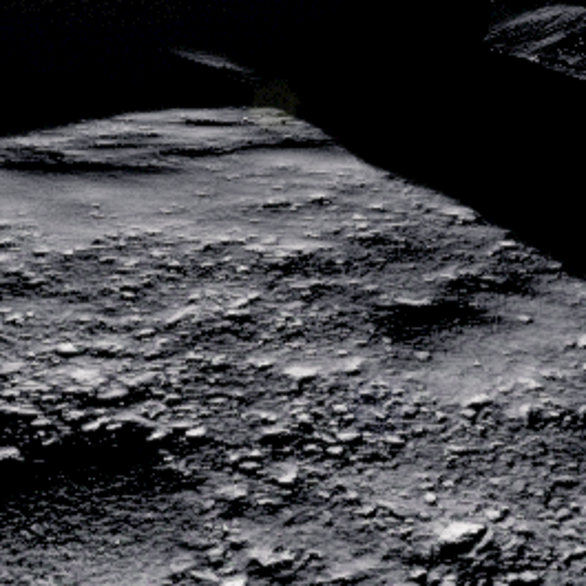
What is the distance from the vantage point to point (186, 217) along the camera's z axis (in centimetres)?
348

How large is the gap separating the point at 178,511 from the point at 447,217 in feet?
7.97

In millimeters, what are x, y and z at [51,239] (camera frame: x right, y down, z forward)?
(-1053, -247, 3140)

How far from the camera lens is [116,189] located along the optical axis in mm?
3952

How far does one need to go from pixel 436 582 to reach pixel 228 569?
0.40 m

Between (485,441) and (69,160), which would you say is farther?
(69,160)

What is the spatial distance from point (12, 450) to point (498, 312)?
1.64 metres

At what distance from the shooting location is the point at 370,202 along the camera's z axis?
3.82 metres

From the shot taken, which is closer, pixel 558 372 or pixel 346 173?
pixel 558 372

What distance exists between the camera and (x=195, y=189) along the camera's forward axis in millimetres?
3990

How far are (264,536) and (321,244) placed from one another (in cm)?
182

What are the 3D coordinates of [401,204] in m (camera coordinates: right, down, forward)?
(0.59, -0.49, 3.79)

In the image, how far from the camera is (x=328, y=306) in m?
2.56

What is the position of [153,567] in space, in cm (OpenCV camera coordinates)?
(-27, 52, 143)

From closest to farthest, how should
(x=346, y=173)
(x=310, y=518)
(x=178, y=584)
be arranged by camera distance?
(x=178, y=584)
(x=310, y=518)
(x=346, y=173)

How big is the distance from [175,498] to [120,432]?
0.99 feet

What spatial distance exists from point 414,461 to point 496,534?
0.92 feet

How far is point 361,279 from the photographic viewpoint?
2794 millimetres

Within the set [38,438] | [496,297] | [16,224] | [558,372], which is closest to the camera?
[38,438]

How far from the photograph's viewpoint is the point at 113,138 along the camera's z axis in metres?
5.35

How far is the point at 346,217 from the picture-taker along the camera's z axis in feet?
11.6

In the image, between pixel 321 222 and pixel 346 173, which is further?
pixel 346 173

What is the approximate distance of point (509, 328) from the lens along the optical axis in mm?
2418
